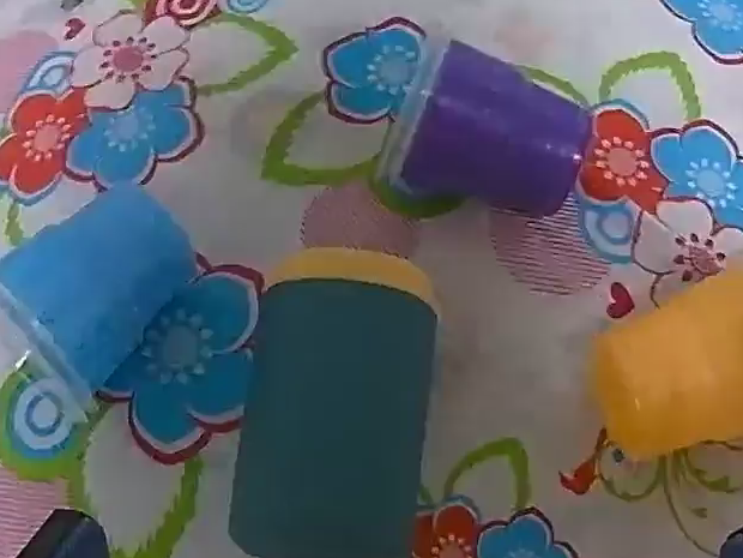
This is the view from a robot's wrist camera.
How far off is the purple cup @ 483,132 from whoever took this picture?
A) 59.5 cm
B) 29.6 cm
=> B
Please check if the purple cup @ 483,132's width goes beyond 10 cm.
A) Yes
B) No
=> B
Measure the straight-line distance from the blue cup @ 97,274 to the yellow cup @ 723,360.
A) 5.2 cm
B) 8.6 cm
C) 23.6 cm
D) 14.3 cm
=> C
Estimate the camera's range to the blue cup @ 97,274.
A) 15.0 cm
B) 26.1 cm
=> B
distance camera the yellow cup @ 723,360
A) 25.4 cm
B) 41.3 cm
=> A
